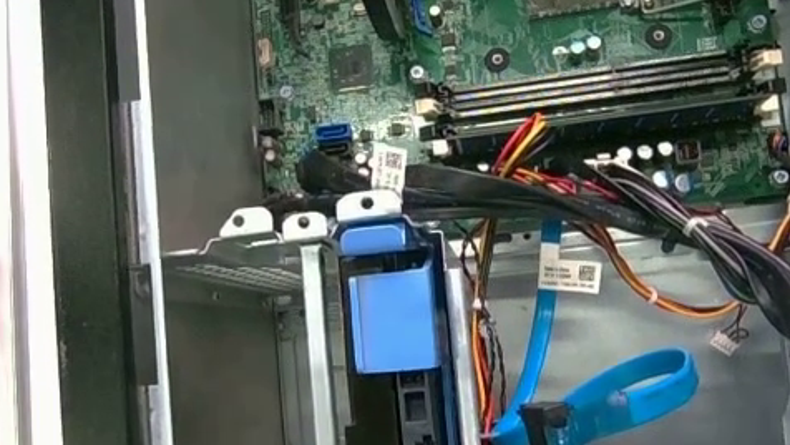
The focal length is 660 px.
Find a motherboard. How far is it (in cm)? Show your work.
Location: (429, 19)
Endpoints: (256, 45), (775, 45)
Size in the image = 775 − 256 = 519 px
Physical size ≈ 24.2 cm
Depth = focal length × physical size ÷ size in the image = 660 × 24.2 ÷ 519 = 30.8 cm
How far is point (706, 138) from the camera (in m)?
0.298
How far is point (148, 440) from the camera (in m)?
0.170
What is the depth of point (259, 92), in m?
0.330
